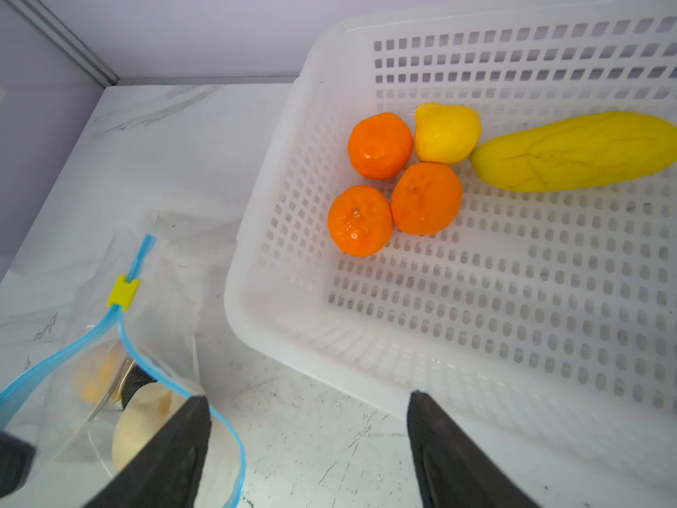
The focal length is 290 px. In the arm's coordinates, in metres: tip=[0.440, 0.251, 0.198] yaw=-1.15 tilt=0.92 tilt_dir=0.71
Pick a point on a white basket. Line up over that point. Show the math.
White basket: pixel (539, 314)
Where the gripper would land: (348, 395)
Gap right in the picture ≈ 0.132 m
Gap up in the picture ≈ 0.048 m
Picture right, in the arm's axes = (cos(yaw), sin(yaw)) = (cos(-1.15), sin(-1.15)) = (0.408, -0.913)
Picture up, in the arm's axes = (-sin(yaw), cos(yaw)) = (0.913, 0.408)
Move = gap right · picture right + gap up · picture up = 0.132 · (0.408, -0.913) + 0.048 · (0.913, 0.408) = (0.098, -0.101) m
New position = tip + move = (0.440, 0.251) + (0.098, -0.101) = (0.538, 0.150) m
Distance to move = √(0.098² + (-0.101)²) = 0.141 m
Lined up before moving (within 0.02 m)? 0.141 ≥ 0.02, so no
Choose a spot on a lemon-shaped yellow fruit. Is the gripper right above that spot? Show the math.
Lemon-shaped yellow fruit: pixel (449, 125)
Where the gripper would land: (348, 395)
Gap right in the picture ≈ 0.090 m
Gap up in the picture ≈ 0.187 m
Picture right, in the arm's axes = (cos(yaw), sin(yaw)) = (cos(-1.15), sin(-1.15)) = (0.408, -0.913)
Picture up, in the arm's axes = (-sin(yaw), cos(yaw)) = (0.913, 0.408)
Move = gap right · picture right + gap up · picture up = 0.090 · (0.408, -0.913) + 0.187 · (0.913, 0.408) = (0.207, -0.006) m
New position = tip + move = (0.440, 0.251) + (0.207, -0.006) = (0.647, 0.245) m
Distance to move = √(0.207² + (-0.006)²) = 0.207 m
Lined up (within 0.02 m)? 0.207 ≥ 0.02, so no
